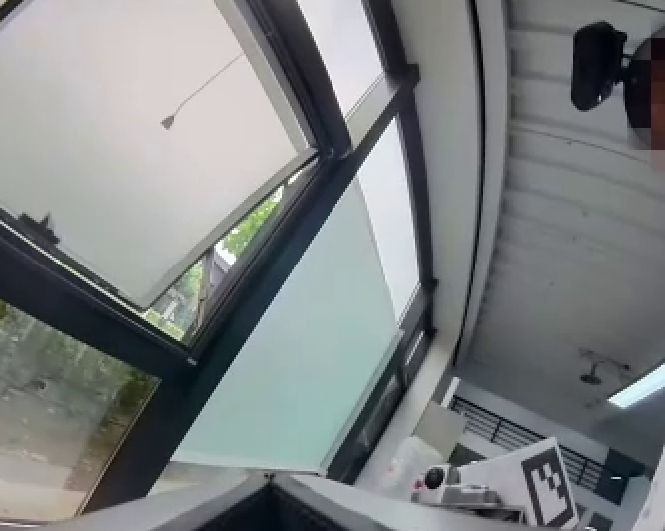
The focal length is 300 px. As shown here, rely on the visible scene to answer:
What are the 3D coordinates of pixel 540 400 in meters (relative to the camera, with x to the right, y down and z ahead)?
(2.976, 1.697, 3.670)

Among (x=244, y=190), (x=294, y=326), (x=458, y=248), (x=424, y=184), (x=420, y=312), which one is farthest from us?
(x=420, y=312)

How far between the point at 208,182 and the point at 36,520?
3.645 feet

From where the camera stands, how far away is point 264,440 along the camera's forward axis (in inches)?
46.96

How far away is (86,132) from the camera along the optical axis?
0.561 metres

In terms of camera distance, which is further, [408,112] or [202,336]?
[408,112]

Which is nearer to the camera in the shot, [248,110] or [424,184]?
[248,110]

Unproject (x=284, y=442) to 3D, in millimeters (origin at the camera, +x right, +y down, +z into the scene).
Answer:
(-220, 897, 1350)

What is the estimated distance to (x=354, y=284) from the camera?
1531 mm

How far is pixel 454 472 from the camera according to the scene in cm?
19.3

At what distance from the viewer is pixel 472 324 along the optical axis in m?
3.130

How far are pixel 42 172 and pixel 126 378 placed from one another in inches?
23.05

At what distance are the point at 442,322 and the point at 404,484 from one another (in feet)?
6.454

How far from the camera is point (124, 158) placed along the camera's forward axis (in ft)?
2.138

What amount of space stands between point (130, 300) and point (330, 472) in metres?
1.920

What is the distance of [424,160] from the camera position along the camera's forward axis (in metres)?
1.780

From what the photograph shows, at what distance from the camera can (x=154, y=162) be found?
71.1cm
